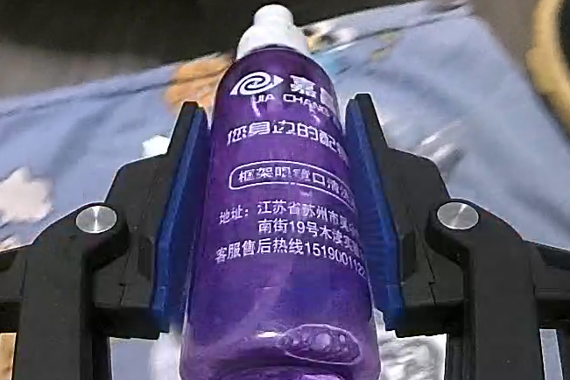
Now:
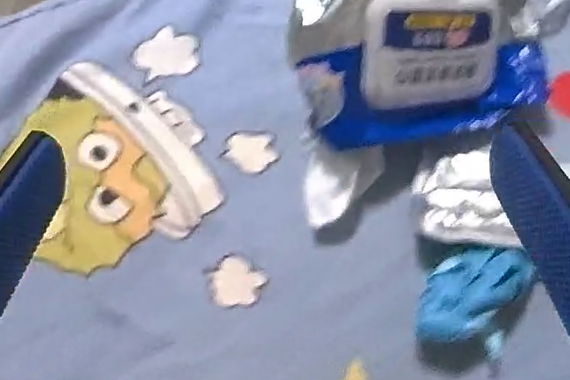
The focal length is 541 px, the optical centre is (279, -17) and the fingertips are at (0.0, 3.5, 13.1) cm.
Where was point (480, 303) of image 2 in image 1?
out of view
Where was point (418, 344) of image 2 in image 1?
out of view
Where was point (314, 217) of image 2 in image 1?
out of view
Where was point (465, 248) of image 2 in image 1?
out of view
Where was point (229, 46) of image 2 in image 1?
[82, 193]
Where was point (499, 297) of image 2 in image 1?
out of view
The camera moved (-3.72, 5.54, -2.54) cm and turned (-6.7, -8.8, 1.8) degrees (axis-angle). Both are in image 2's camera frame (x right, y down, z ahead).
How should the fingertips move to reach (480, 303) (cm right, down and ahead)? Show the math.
Match in image 1: out of view, so can't triangulate
Depth ≈ 20.4 cm
Right of the camera ≈ 9.3 cm
Down from the camera ≈ 14.7 cm
From the fingertips = (right, down, depth) - fingertips = (9.3, 14.7, 20.4) - (0.0, 3.5, 13.1) = (9.3, 11.2, 7.3) cm
If I closed now, would that point be between the fingertips? no
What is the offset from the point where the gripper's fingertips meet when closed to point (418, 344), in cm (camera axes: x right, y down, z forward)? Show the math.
Match in image 1: out of view, so can't triangulate
Depth ≈ 22.2 cm
Right of the camera ≈ 7.0 cm
Down from the camera ≈ 18.2 cm
From the fingertips = (right, down, depth) - fingertips = (7.0, 18.2, 22.2) - (0.0, 3.5, 13.1) = (7.0, 14.7, 9.1) cm
If I closed now, would that point be between the fingertips? no
